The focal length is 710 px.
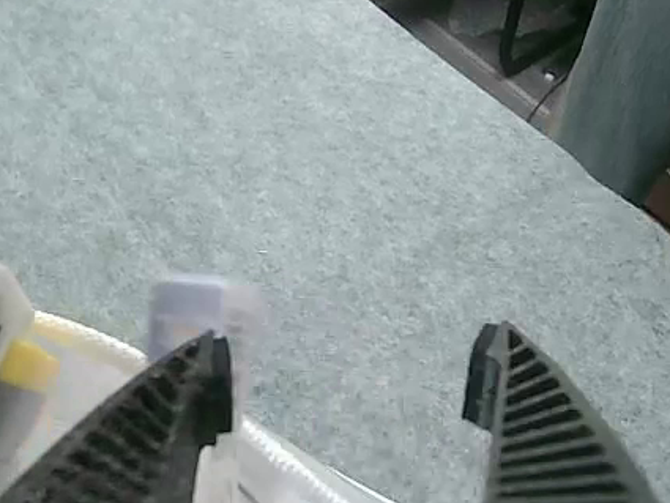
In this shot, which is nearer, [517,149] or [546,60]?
[517,149]

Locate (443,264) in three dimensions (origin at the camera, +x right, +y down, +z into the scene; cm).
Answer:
(6.7, 0.8, 44.8)

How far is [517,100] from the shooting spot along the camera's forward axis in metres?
1.523

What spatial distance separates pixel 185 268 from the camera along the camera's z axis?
41.4cm

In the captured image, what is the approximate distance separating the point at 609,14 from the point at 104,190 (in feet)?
1.924

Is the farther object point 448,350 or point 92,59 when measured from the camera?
point 92,59

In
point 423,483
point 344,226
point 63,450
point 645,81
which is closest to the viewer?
point 63,450

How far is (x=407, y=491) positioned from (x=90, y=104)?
1.073 feet

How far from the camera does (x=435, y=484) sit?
0.358 meters

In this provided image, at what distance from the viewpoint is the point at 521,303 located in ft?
1.437

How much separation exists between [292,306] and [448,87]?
243 mm

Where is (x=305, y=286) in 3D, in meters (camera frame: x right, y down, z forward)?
(-0.018, 0.020, 0.420)

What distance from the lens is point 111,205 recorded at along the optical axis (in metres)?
0.434

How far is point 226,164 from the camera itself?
18.59 inches

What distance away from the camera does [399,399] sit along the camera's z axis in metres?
0.384

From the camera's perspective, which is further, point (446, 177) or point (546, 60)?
point (546, 60)

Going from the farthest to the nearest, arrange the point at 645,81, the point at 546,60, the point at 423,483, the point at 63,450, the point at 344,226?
the point at 546,60 → the point at 645,81 → the point at 344,226 → the point at 423,483 → the point at 63,450

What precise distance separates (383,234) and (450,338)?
0.266ft

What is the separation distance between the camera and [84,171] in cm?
44.8

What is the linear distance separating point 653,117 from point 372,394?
57.2 centimetres

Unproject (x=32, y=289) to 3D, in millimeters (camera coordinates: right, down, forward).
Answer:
(-168, 21, 389)

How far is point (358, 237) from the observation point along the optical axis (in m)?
0.451

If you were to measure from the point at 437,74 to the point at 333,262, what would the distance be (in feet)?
0.691
